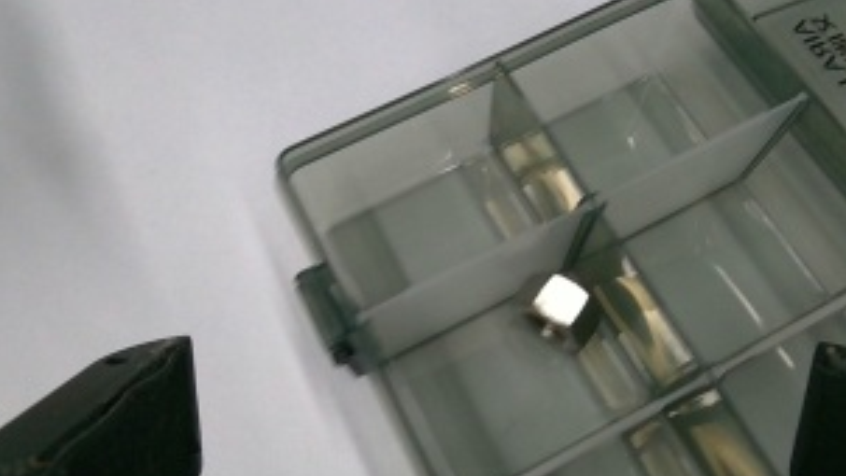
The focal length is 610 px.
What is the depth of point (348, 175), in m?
0.17
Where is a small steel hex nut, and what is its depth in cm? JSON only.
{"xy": [556, 301], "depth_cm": 16.1}
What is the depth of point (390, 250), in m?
0.19
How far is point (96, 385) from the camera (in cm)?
7.3
